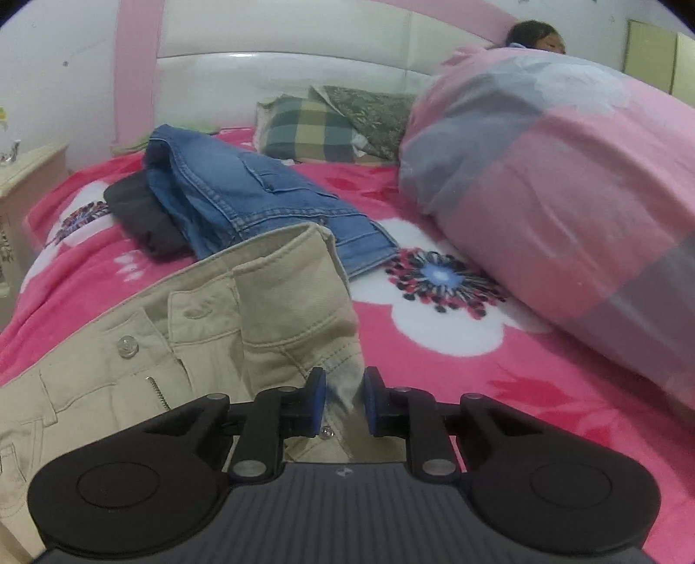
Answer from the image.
the spot at pixel (x=291, y=474) distance to camera:
54 mm.
estimated depth of the dark garment at (x=139, y=217):
279 mm.
camera-to-spot at pixel (x=66, y=284) distance:
229 mm.
spatial distance the spot at pixel (x=532, y=63) to the dark garment at (x=139, y=217):
481 mm.
